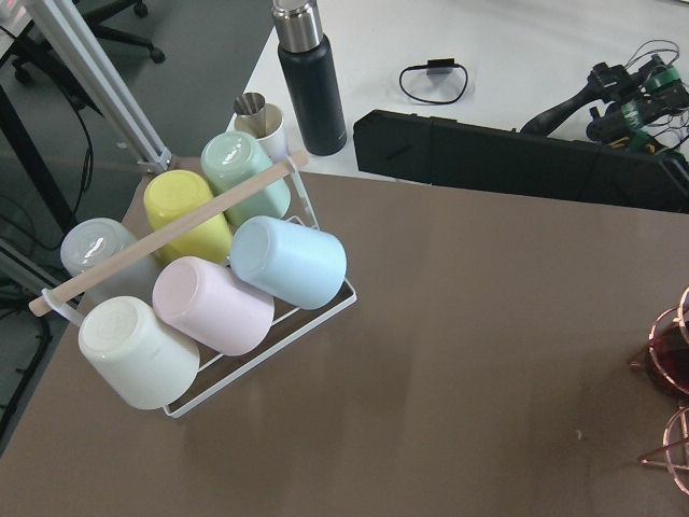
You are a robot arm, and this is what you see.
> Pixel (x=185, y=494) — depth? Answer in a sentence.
The z-distance from the camera to pixel (x=185, y=494) is 47.6cm.
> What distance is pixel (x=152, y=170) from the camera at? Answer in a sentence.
The camera sees pixel (x=152, y=170) at a depth of 69.9cm.
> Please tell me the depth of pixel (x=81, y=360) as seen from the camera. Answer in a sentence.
Pixel (x=81, y=360) appears at a camera distance of 56.6cm.
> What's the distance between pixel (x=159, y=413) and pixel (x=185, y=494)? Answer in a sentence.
A string stretched from pixel (x=159, y=413) to pixel (x=185, y=494) would measure 8.9cm.
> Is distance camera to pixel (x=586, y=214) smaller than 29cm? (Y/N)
N.
